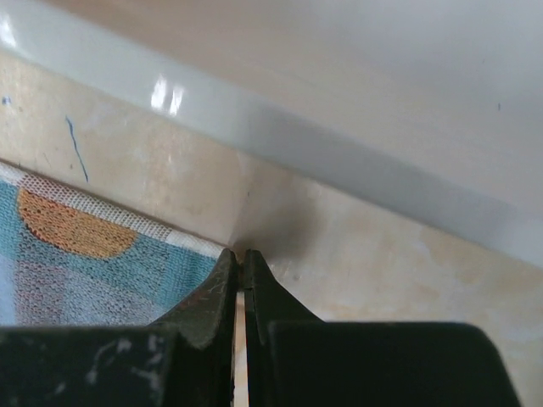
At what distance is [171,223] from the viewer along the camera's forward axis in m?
0.146

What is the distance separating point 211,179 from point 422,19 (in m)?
0.090

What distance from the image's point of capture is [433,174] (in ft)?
0.462

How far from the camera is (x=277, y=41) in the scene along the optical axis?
0.403 ft

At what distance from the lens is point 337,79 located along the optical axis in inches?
5.03

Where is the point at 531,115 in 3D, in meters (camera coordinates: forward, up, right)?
(0.133, 0.031, 0.092)

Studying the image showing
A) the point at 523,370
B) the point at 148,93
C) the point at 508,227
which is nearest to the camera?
the point at 148,93

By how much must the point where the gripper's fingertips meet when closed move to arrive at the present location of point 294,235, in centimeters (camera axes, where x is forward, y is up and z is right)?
(0.0, 0.9, 2.0)

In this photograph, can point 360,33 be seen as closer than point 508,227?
Yes

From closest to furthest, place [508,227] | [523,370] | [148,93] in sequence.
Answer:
1. [148,93]
2. [508,227]
3. [523,370]

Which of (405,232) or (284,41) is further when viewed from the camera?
(405,232)

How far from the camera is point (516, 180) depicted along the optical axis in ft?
0.467

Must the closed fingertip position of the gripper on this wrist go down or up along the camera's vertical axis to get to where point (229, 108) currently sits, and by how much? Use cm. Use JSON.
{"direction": "up", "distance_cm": 5.5}

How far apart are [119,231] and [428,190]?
123 millimetres

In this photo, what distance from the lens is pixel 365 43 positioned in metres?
0.123

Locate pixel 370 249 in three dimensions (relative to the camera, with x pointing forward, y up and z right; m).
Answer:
(0.152, -0.019, 0.040)

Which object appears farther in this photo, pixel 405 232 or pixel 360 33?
pixel 405 232

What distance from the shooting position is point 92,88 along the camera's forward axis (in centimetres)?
12.7

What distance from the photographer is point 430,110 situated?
5.20 inches

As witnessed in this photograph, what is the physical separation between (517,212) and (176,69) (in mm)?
141

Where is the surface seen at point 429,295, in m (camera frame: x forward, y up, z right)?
(0.160, -0.040, 0.068)

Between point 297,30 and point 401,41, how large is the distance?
0.114ft

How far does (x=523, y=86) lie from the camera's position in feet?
0.424

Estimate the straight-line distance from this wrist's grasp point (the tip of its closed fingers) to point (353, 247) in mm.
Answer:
44

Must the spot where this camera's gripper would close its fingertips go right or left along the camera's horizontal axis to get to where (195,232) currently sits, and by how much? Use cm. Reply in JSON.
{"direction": "left", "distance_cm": 2.0}

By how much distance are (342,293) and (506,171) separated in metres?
0.079

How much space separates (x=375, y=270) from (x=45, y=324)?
0.148 m
